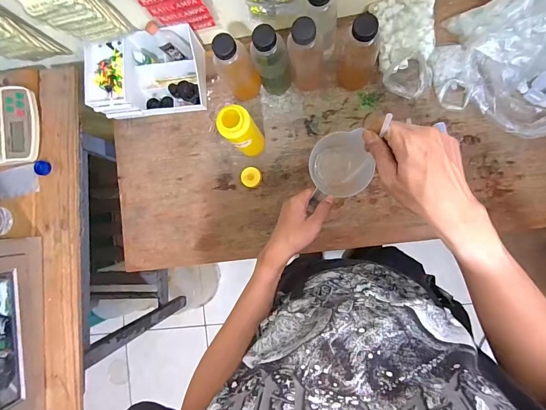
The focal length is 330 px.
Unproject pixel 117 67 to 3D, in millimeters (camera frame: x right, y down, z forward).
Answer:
(-323, -286, 680)

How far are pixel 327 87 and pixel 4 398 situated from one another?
90.3 cm

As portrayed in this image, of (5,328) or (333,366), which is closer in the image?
(333,366)

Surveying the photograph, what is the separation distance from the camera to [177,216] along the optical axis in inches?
29.32

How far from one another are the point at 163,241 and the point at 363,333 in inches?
22.22

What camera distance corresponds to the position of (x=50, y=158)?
0.704 m

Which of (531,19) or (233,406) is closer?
(233,406)

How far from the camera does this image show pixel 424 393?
25.4 centimetres

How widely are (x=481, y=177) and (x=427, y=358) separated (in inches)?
19.66

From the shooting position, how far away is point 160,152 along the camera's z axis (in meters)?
0.756

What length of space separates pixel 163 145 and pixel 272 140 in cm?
25.4

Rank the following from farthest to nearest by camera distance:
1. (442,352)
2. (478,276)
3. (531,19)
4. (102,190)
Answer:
1. (102,190)
2. (531,19)
3. (478,276)
4. (442,352)

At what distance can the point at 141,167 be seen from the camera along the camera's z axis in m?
0.751

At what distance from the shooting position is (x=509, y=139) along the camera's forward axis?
64.5 cm

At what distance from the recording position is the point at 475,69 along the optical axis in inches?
24.14

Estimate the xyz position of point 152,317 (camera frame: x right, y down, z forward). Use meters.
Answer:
(-0.375, 0.352, 1.023)

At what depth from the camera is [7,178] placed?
700mm

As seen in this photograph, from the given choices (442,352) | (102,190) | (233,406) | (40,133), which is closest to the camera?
(233,406)

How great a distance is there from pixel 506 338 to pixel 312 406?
232 millimetres

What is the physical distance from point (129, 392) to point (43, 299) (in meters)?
1.023

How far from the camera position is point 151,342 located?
1.459 meters

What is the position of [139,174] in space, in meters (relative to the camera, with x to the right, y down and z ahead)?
(-0.305, -0.070, 0.751)

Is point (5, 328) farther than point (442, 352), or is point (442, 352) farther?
point (5, 328)
